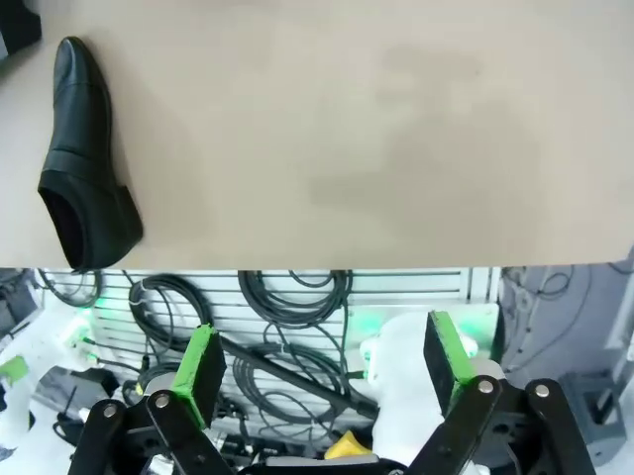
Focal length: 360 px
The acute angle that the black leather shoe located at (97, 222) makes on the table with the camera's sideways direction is 80°.
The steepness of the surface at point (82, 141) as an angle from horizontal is 62°.
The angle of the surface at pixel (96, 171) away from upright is 4°.
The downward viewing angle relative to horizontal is 62°.
